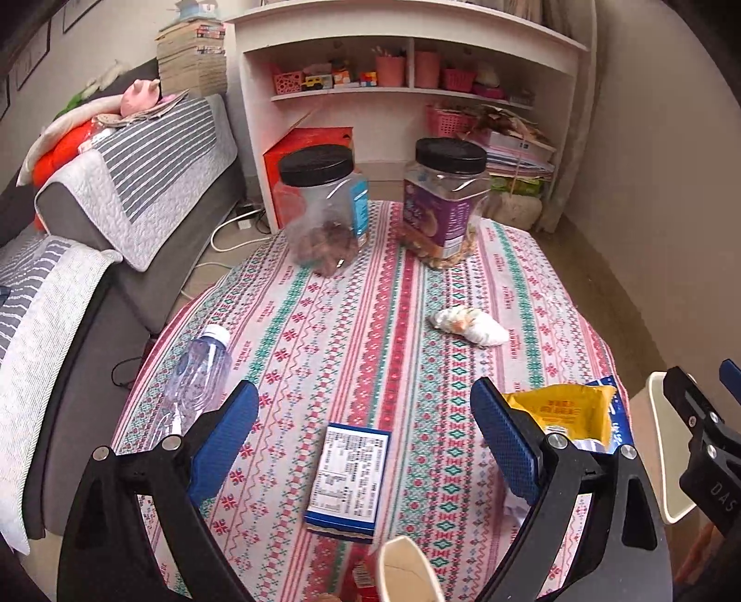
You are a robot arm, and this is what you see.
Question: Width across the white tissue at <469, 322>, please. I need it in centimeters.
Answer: 3.6 cm.

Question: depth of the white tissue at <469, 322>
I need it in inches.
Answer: 12.0 in.

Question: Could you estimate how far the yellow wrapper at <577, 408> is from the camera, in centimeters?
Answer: 20.6 cm.

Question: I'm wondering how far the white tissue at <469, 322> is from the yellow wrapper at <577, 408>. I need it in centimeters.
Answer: 15.6 cm.

